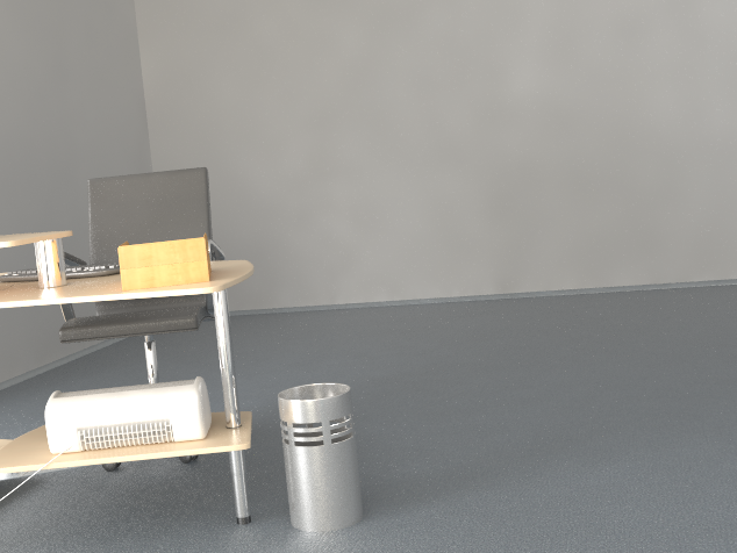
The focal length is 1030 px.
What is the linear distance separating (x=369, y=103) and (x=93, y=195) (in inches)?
129

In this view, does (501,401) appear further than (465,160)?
No

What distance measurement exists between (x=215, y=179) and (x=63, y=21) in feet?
5.24

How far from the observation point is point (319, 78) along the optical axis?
7.07 m

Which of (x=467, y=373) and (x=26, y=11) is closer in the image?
(x=467, y=373)

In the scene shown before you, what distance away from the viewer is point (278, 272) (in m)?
7.32

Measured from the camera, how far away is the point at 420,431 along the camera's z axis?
3.82 meters

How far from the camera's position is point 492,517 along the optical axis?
2.88 meters

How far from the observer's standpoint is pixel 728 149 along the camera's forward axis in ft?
21.5

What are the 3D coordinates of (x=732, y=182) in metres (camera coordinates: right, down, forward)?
(2.28, -0.59, 6.57)

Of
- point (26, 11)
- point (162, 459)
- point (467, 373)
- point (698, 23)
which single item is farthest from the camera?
point (698, 23)

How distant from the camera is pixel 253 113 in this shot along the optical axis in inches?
284

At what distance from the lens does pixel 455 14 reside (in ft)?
22.3

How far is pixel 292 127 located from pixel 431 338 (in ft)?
7.17

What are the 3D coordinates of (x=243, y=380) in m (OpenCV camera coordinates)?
(-0.61, 0.51, 5.05)

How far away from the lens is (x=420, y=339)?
571 cm

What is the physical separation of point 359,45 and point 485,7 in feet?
2.89

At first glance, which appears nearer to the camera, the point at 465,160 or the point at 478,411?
the point at 478,411

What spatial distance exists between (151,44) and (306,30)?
1.17 meters

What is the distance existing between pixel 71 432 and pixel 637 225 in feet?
15.5

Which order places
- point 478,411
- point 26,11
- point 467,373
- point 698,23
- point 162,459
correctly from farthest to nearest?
1. point 698,23
2. point 26,11
3. point 467,373
4. point 478,411
5. point 162,459

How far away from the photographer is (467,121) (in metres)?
6.88

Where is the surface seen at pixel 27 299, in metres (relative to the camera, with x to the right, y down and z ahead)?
(-0.90, 0.06, 2.68)
